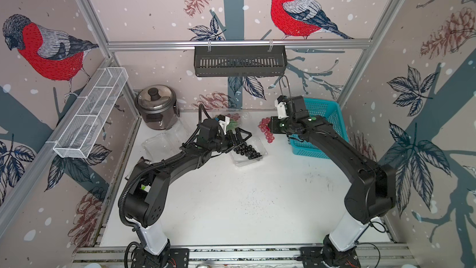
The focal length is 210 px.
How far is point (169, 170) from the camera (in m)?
0.534
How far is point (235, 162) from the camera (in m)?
1.007
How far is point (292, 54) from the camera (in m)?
1.018
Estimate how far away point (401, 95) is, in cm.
76.9
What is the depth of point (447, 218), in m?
0.617
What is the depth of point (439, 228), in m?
0.648
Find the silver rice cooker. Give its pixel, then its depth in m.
(158, 106), 1.015 m
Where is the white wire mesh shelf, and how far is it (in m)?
(76, 138), 0.721 m
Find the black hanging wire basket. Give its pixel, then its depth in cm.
(219, 62), 108.3 cm
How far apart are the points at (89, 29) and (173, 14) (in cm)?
35.2
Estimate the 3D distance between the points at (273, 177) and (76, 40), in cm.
98.6
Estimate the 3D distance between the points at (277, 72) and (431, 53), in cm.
50.0
